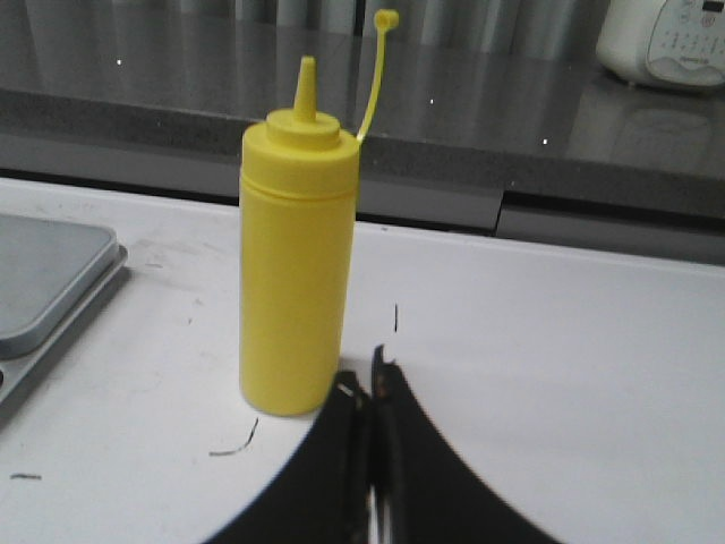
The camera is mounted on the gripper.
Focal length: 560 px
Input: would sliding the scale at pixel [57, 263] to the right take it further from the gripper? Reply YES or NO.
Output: NO
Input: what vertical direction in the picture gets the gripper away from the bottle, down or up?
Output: down
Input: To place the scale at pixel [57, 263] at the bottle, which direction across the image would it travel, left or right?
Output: right
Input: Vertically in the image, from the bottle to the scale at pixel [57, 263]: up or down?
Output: down
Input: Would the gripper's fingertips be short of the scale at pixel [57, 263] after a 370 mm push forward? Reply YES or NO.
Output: NO
